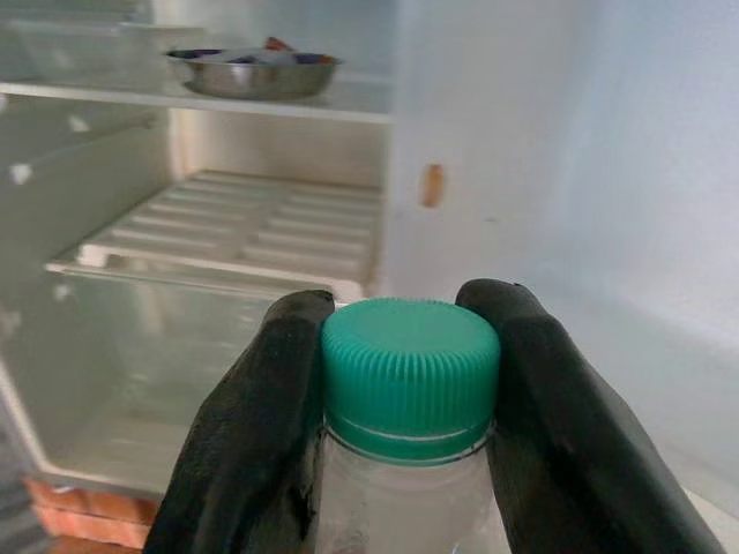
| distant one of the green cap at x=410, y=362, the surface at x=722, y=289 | The surface at x=722, y=289 |
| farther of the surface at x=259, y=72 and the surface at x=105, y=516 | The surface at x=105, y=516 |
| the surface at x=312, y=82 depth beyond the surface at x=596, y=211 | 0.241 meters |
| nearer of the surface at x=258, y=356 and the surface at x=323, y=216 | The surface at x=258, y=356 |
